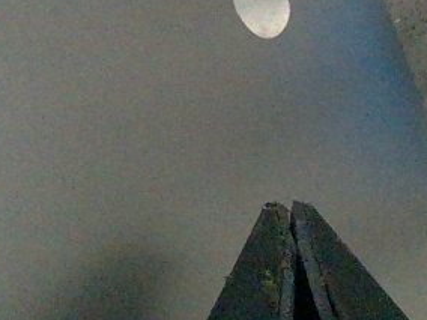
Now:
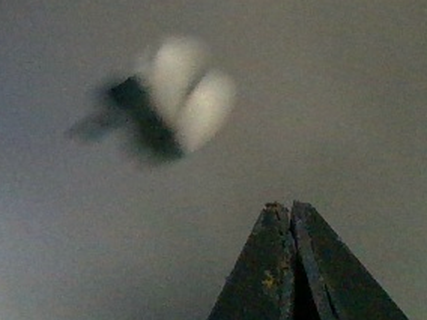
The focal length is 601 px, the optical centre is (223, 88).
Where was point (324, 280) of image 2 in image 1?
on the gripper
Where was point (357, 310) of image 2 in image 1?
on the gripper
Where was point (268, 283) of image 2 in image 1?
on the gripper
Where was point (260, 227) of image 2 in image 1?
on the gripper
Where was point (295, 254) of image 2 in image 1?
on the gripper
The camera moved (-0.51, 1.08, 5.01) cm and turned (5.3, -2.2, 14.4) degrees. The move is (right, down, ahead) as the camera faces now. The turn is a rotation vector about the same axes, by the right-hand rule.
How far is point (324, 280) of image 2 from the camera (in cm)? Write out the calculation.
Same point in image 1: it moves with the camera, so can't triangulate
Depth ≈ 7.9 cm
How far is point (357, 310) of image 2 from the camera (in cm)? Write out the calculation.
Same point in image 1: it moves with the camera, so can't triangulate
Depth ≈ 7.3 cm
